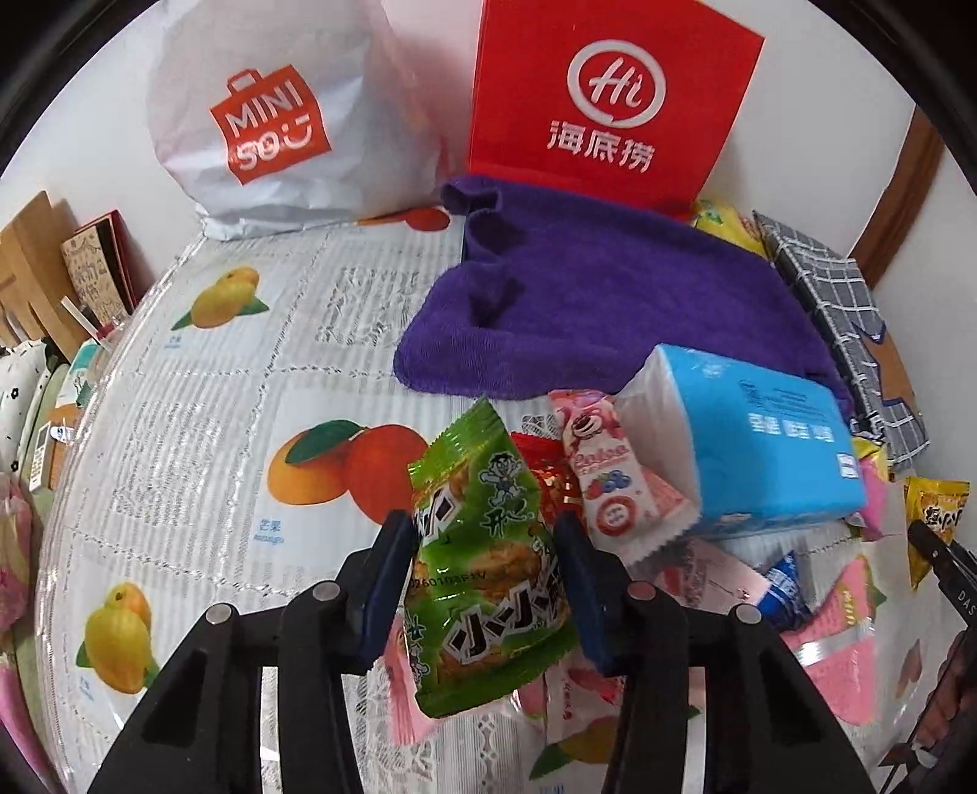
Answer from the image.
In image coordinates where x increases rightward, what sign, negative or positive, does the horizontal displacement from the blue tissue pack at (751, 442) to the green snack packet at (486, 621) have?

negative

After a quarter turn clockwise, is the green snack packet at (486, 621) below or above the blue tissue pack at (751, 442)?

above

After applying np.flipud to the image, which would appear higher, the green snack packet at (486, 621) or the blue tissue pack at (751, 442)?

the green snack packet

